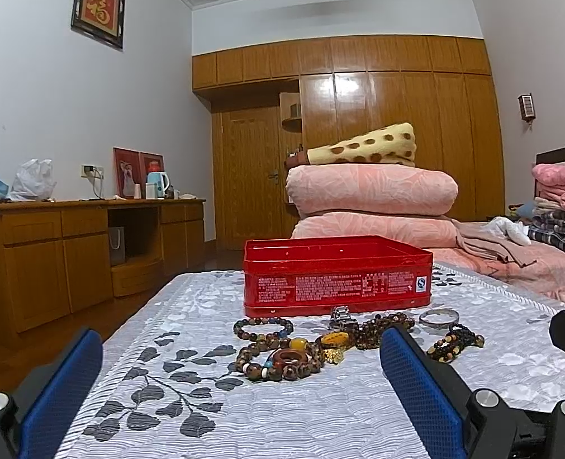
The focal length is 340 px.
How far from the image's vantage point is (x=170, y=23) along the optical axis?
3.277m

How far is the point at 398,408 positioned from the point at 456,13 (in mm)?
4540

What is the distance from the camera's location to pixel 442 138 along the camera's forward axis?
131.94 inches

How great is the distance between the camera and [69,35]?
187.1 centimetres

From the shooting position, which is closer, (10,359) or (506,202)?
(10,359)

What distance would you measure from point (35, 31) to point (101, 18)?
2.557 feet

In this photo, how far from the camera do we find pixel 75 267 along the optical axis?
1.584 m

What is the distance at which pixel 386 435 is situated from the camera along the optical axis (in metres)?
0.167

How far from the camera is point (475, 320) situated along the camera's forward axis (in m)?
0.344

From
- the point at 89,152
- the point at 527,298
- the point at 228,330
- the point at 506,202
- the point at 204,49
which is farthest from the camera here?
the point at 204,49

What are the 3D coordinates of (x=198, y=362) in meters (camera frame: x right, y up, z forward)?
(-0.070, -0.114, 0.273)

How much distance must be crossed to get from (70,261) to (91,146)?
1.131 metres

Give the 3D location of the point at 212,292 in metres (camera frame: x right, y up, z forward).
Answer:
(-0.107, -0.096, 0.513)

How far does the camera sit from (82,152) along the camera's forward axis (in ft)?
7.098

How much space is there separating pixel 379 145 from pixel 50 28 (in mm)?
2271

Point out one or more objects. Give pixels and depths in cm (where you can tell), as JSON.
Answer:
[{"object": "grey leaf-patterned cloth", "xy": [242, 452], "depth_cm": 15.9}, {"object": "watch", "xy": [342, 317], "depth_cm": 35.8}, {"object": "open red tin box", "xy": [336, 275], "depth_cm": 40.2}, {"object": "wooden desk", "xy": [80, 245], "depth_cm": 162.7}, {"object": "dark bead bracelet", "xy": [454, 342]}]

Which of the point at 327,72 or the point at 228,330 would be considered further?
the point at 327,72

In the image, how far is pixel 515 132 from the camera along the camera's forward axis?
9.293 ft
